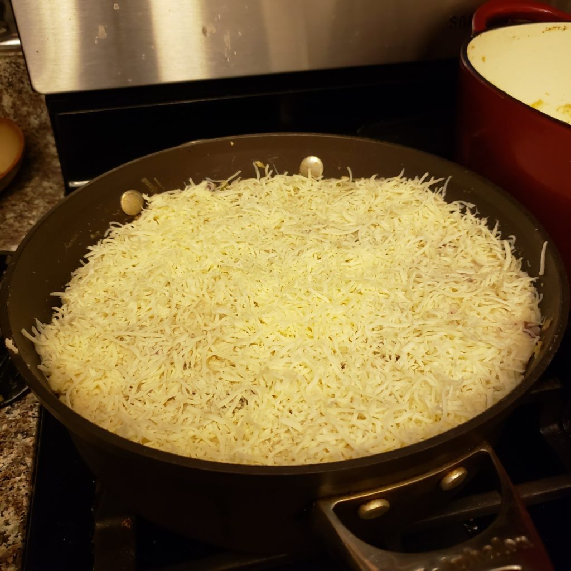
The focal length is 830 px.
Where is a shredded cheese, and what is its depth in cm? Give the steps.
Location: (291, 322)
Endpoints: (32, 338), (536, 302)
Apparent size = √((536 − 32)² + (338 − 302)²) = 505 px
Actual size ≈ 26.4 cm
Distance from the camera = focal length × actual size / apparent size = 830 × 26.4 / 505 = 43.4 cm
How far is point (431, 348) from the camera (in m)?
0.42
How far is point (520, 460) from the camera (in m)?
0.45
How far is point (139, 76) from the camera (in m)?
0.52
